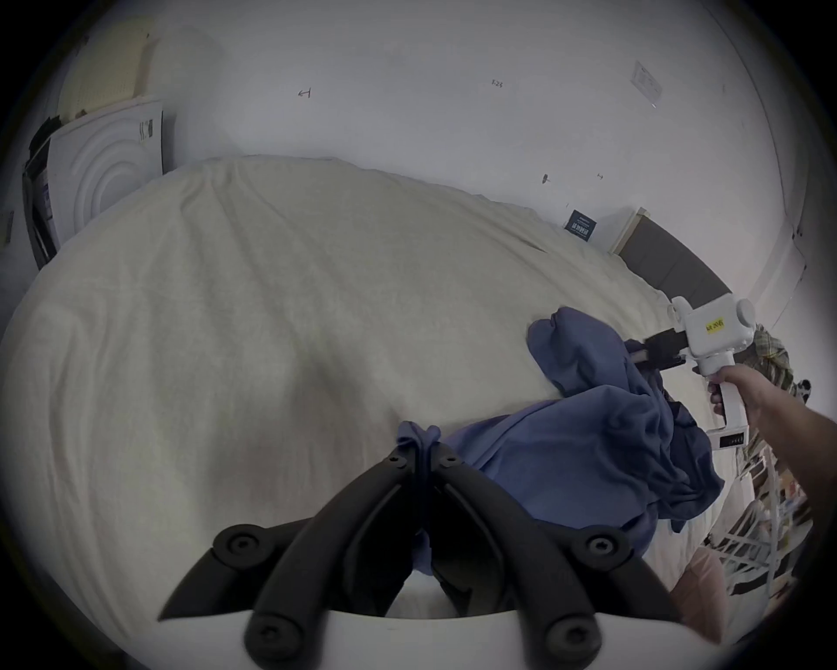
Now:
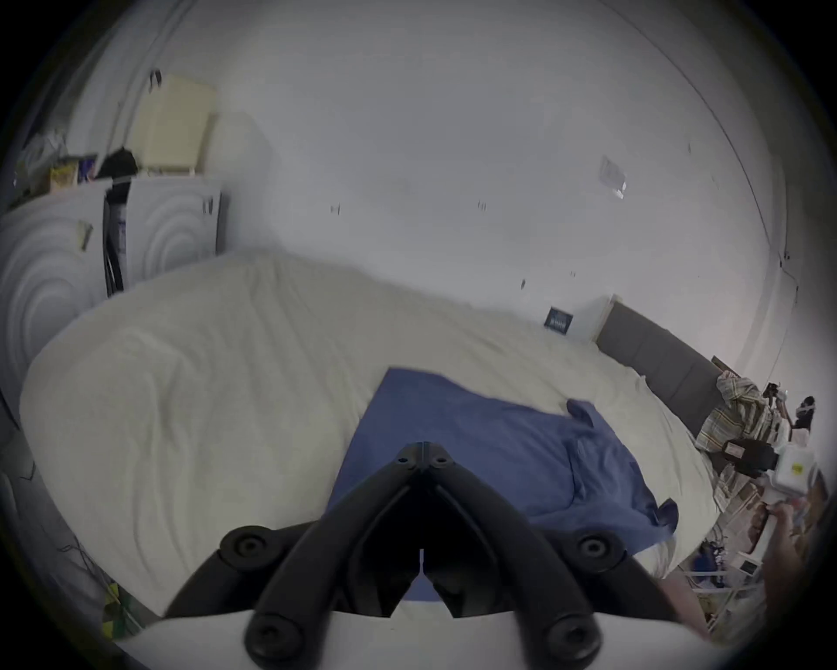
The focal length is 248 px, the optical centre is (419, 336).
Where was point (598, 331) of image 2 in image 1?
[622, 244]
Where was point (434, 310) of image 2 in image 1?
[443, 198]
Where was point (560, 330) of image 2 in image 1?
[582, 237]
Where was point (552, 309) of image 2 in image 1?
[575, 212]
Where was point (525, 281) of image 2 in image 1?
[547, 176]
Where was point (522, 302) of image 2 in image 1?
[544, 199]
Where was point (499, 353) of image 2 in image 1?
[539, 254]
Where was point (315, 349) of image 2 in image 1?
[265, 254]
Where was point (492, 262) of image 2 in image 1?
[509, 149]
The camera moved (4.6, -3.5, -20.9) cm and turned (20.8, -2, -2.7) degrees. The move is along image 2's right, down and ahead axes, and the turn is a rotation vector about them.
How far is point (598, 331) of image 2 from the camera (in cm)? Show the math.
In image 1: (622, 244)
Lens distortion: too large to triangulate
Estimated depth ≈ 121.6 cm
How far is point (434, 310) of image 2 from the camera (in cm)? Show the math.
In image 1: (443, 198)
Lens distortion: too large to triangulate
Estimated depth ≈ 90.0 cm
